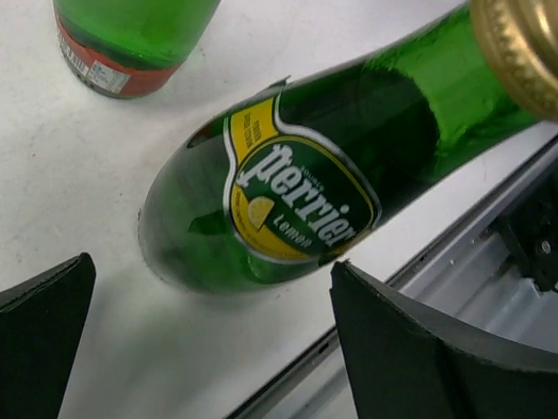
Question: Guess how far the green bottle at (304, 167) is from the lens. [cm] Answer in JSON.
Answer: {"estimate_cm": 10.3}

Question: sideways offset the green bottle at (304, 167) vs gripper
[cm] Answer in JSON. Use signs: + is right.
Answer: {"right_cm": 2.5}

